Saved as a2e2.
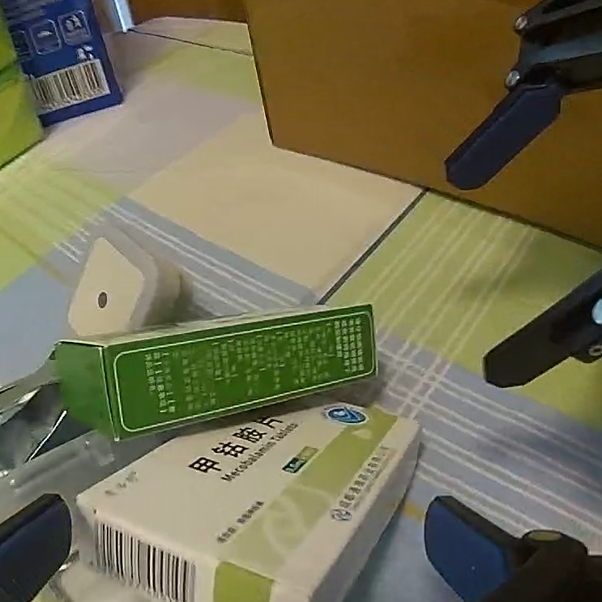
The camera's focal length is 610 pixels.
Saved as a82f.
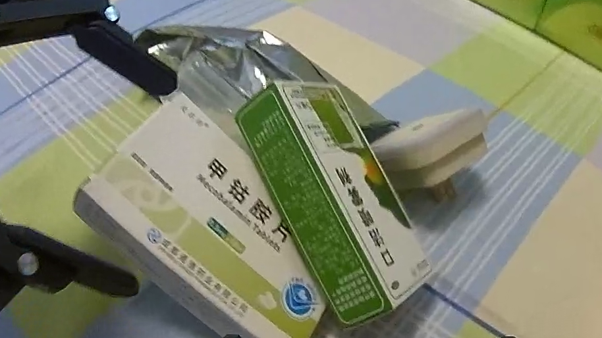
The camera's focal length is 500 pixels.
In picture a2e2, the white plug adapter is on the left.
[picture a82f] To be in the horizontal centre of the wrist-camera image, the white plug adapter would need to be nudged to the left.
